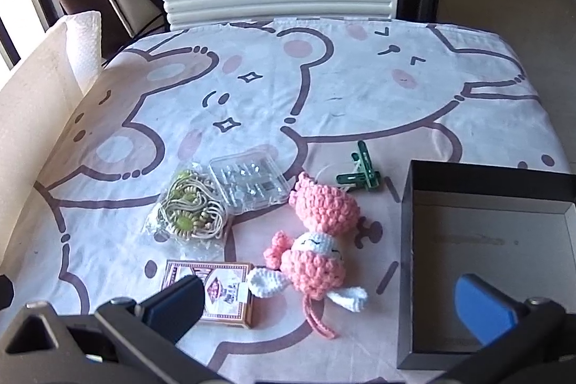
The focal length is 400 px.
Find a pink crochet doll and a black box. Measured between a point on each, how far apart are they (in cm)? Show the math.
Pink crochet doll: at (309, 261), depth ≈ 31.0 cm
Black box: at (531, 230), depth ≈ 35.3 cm
Gap in the image plane ≈ 21.5 cm
Depth gap = 35.3 - 31.0 = 4.3 cm
Straight-line distance = √(gap in the image plane² + depth gap²) = √(21.5² + 4.3²) = 21.9 cm
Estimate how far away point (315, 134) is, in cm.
46.7
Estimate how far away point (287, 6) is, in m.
0.608
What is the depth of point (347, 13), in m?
0.621
